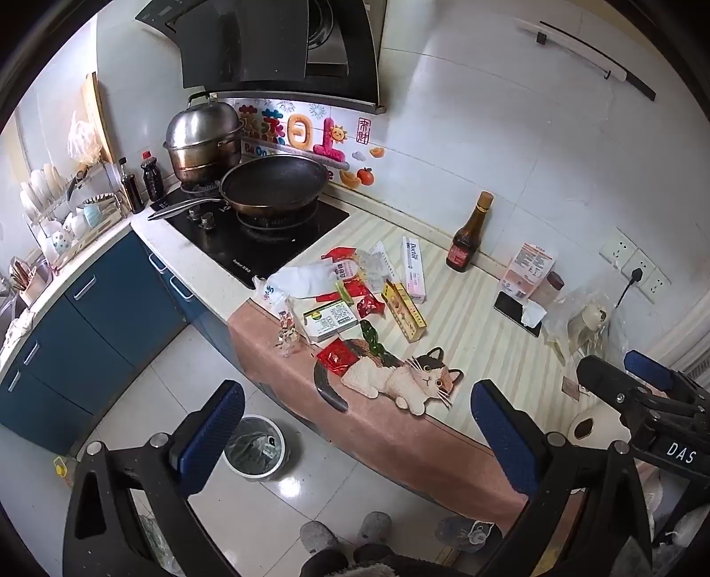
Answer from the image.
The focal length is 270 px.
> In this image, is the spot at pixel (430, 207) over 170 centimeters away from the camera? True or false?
False.
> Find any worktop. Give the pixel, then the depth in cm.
(470, 320), 63 centimeters
